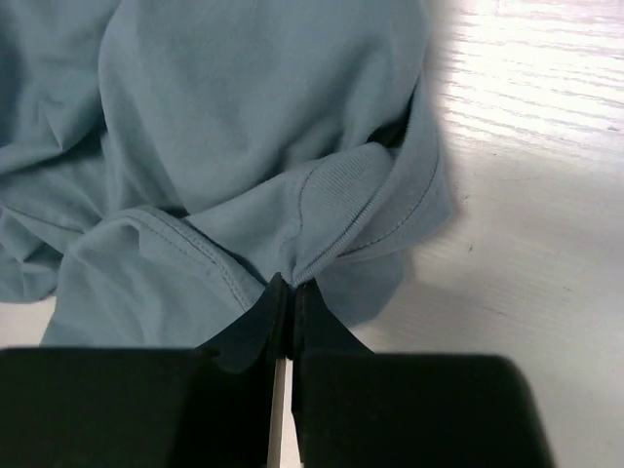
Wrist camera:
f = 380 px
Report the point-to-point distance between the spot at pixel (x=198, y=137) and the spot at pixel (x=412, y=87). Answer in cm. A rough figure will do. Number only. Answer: 8
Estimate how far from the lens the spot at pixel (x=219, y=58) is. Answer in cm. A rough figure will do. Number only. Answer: 13
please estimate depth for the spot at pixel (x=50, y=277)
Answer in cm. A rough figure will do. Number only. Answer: 31
